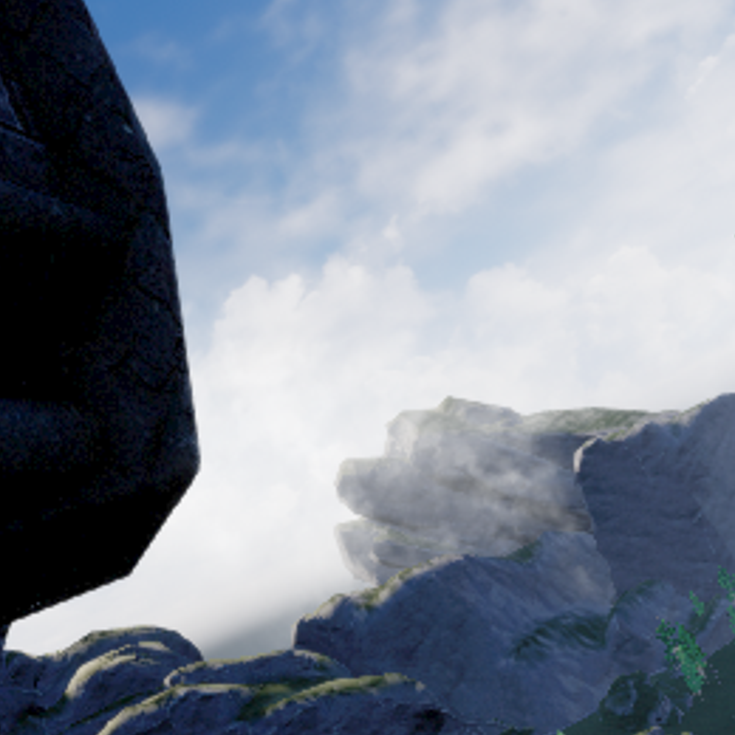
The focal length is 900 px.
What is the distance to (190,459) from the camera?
1.63 metres

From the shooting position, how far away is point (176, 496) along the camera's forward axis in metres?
1.63

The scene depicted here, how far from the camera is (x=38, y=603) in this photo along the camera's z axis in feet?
6.89

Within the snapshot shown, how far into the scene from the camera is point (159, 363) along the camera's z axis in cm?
167

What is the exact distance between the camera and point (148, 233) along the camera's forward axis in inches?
69.6

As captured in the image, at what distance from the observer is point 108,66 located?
74.8 inches
